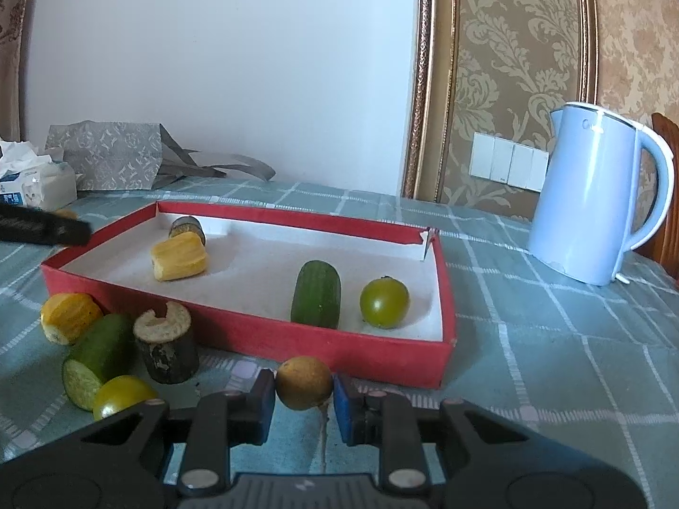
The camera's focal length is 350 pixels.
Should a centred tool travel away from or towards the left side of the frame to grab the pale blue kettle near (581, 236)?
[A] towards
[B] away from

[B] away from

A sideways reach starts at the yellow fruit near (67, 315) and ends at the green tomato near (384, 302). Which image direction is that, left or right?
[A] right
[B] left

[A] right

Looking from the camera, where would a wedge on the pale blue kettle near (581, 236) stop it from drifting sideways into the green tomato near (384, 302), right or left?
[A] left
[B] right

[A] left

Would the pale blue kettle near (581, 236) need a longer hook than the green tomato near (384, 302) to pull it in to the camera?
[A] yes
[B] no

[A] yes

